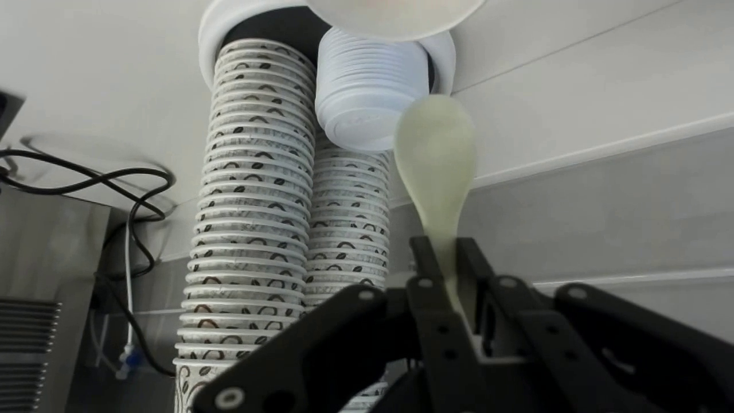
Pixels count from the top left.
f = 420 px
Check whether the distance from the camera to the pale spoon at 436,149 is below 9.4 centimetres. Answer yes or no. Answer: No.
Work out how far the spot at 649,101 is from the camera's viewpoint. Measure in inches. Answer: 14.2 inches.
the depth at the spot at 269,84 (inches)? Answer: 13.6 inches.
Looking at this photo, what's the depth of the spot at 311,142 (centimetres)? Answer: 37.4 centimetres.
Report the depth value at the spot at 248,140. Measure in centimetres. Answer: 32.9 centimetres.
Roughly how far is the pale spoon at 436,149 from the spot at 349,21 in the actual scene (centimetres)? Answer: 7.7 centimetres.
